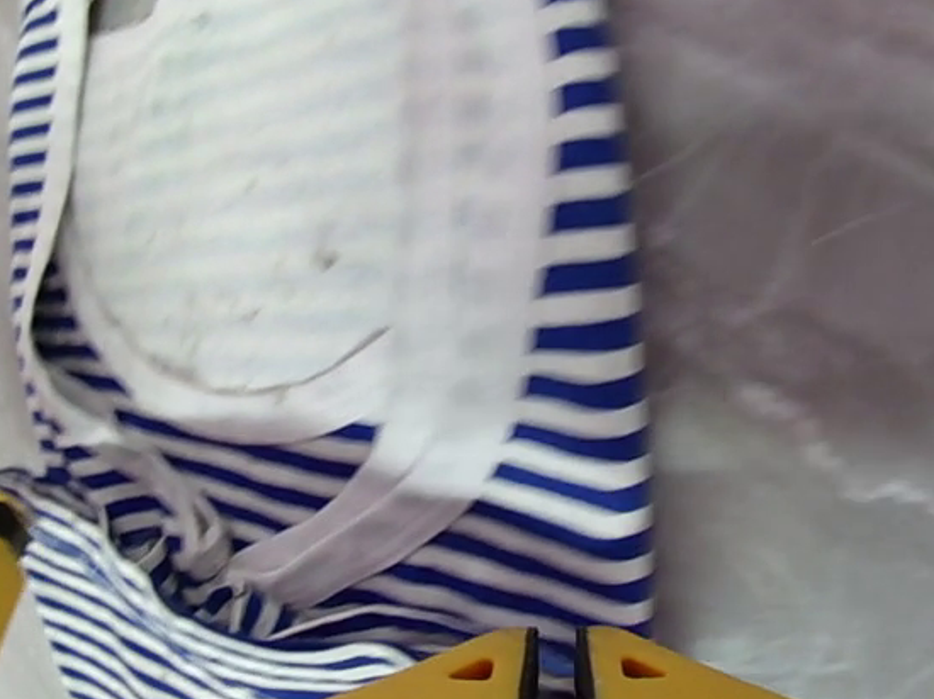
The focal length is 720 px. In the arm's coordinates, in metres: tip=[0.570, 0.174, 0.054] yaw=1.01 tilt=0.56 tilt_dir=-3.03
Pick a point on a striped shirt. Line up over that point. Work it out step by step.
Striped shirt: at (585, 287)
Going straight down, the gripper lands at: (634, 566)
Gap right in the picture ≈ -0.006 m
Gap up in the picture ≈ 0.049 m
Picture right, in the arm's axes = (cos(yaw), sin(yaw)) = (cos(1.01), sin(1.01)) = (0.532, 0.847)
Picture up, in the arm's axes = (-sin(yaw), cos(yaw)) = (-0.847, 0.532)
Move = gap right * picture right + gap up * picture up = -0.006 * (0.532, 0.847) + 0.049 * (-0.847, 0.532) = (-0.045, 0.021) m
New position = tip + move = (0.570, 0.174) + (-0.045, 0.021) = (0.525, 0.195) m
Distance to move = sqrt((-0.045)^2 + 0.021^2) = 0.050 m
Lined up before the move (within 0.02 m)? 0.050 >= 0.02, so no
